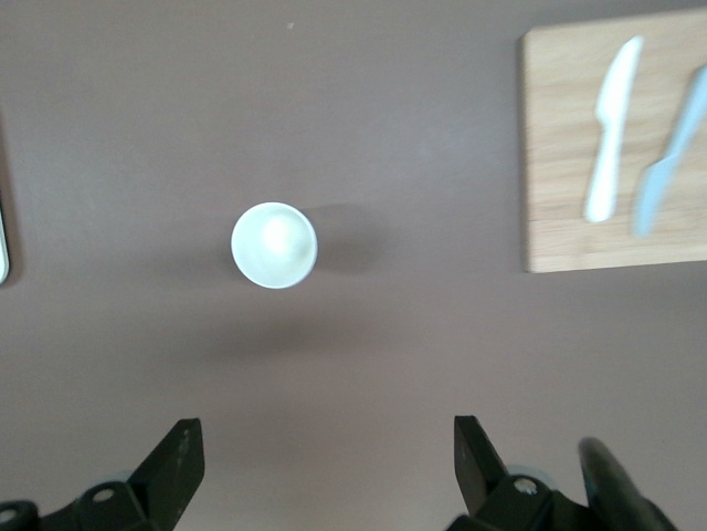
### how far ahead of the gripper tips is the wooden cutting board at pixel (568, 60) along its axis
~27 centimeters

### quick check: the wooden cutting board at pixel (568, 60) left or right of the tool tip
Right

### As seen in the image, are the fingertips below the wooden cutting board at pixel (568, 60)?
Yes

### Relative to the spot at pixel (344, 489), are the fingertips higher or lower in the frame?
Higher

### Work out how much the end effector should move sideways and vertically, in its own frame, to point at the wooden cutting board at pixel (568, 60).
22 centimeters right, then 23 centimeters up

